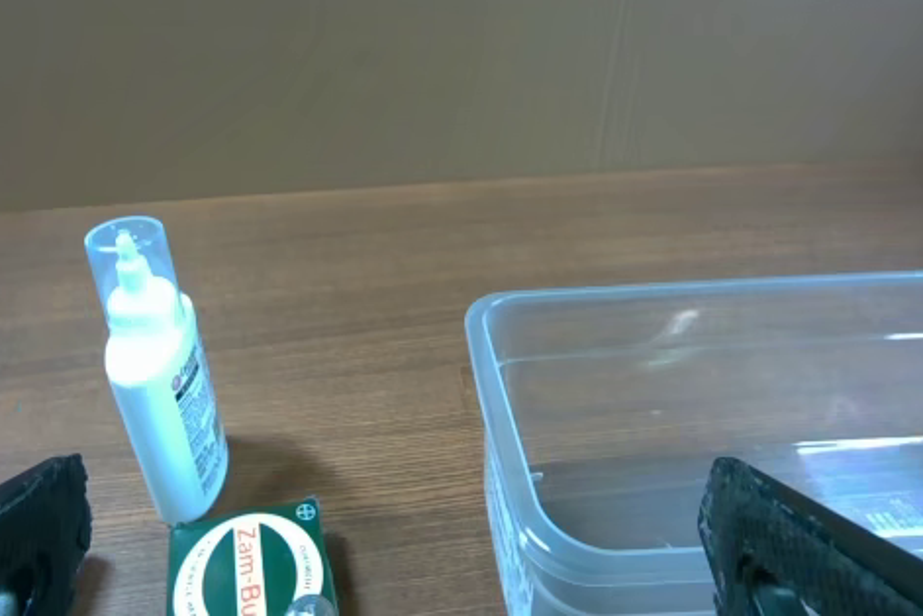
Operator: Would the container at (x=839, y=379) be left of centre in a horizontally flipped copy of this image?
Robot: Yes
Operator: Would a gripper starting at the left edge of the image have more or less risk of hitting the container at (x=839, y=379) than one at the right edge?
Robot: Less
